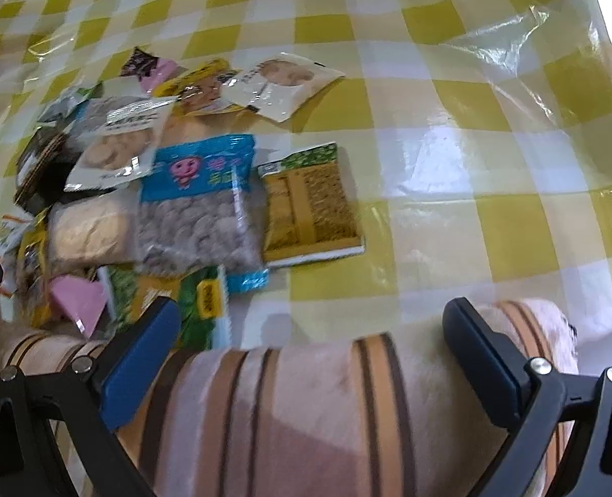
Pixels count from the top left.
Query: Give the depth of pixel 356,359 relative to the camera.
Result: about 11 cm
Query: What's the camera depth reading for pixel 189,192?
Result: about 17 cm
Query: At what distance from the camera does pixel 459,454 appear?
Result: about 8 cm
